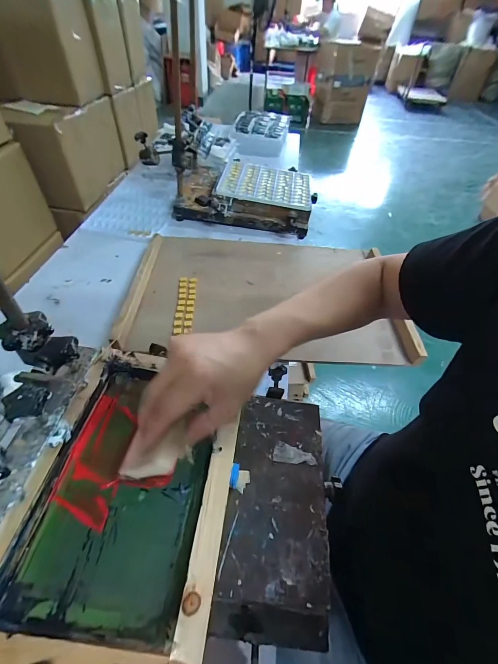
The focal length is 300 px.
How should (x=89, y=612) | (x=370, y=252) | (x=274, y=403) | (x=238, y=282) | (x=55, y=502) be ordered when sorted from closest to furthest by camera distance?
(x=89, y=612) < (x=55, y=502) < (x=274, y=403) < (x=238, y=282) < (x=370, y=252)

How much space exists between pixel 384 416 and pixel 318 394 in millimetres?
272

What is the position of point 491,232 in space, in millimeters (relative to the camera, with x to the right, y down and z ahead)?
(220, -90, 273)

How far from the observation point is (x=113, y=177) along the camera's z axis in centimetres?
146.6

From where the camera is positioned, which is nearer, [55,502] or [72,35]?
[55,502]

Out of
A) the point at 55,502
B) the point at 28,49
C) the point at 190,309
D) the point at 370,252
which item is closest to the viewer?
the point at 55,502

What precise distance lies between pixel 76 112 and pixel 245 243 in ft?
3.106

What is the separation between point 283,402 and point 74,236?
727 millimetres

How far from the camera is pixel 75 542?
295mm

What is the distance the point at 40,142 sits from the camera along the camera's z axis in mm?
1066

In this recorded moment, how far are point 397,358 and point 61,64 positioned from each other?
1.494m

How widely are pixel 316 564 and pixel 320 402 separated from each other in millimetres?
950

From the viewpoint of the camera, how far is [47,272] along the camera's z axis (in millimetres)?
709

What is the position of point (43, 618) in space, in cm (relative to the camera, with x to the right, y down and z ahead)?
(-17.5, 24.3, 25.6)

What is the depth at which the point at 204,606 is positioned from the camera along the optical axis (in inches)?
9.99

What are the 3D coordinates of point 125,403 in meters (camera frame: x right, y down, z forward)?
(-0.162, 0.094, 0.394)

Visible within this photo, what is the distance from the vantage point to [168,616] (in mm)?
267

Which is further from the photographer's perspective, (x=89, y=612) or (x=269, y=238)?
(x=269, y=238)

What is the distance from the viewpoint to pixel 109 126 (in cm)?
135.6

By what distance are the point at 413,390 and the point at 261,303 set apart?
921 mm

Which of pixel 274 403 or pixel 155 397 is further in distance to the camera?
pixel 274 403

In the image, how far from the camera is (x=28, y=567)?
0.277 metres

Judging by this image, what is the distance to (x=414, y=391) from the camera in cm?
124.0
